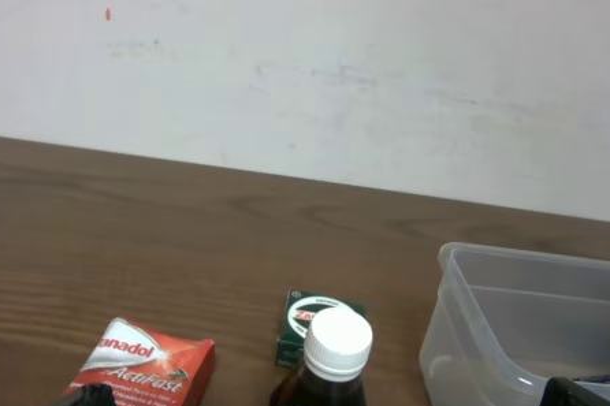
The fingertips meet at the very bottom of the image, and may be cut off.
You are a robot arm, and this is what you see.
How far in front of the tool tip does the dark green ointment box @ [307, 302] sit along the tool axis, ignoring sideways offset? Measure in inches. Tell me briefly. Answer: 8.6 in.
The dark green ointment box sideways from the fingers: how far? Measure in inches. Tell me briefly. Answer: Looks like 0.3 in to the left.
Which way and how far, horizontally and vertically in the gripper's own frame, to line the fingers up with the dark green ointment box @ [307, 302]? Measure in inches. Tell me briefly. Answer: Go 0.3 in to the left and 4.7 in down.
